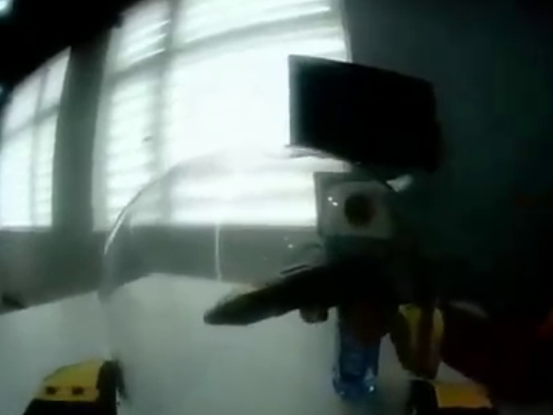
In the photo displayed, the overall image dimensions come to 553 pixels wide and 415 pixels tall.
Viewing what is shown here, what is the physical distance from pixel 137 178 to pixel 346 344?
1766 mm

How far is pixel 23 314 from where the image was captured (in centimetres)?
59.6

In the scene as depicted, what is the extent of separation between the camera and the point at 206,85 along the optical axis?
1651 millimetres

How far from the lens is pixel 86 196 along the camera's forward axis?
1.95 m

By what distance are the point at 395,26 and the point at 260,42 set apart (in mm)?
740

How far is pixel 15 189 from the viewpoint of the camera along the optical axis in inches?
93.52

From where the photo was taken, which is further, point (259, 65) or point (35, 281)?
point (35, 281)

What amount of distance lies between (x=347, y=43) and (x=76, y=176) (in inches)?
82.87

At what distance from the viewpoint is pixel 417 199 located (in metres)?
1.17

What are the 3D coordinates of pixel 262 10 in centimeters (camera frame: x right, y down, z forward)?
(-7.9, -119.2, 155.1)

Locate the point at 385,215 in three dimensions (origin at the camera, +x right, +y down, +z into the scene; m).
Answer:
(0.092, 0.005, 0.245)

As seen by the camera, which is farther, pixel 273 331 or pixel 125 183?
pixel 125 183

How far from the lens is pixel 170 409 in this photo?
12.55 inches

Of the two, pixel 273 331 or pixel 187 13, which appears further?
pixel 187 13

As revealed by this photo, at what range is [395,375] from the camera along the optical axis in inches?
15.87

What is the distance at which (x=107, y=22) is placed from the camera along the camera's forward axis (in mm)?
2007

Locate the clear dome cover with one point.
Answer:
(236,338)

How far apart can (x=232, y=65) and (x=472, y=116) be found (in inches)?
50.44
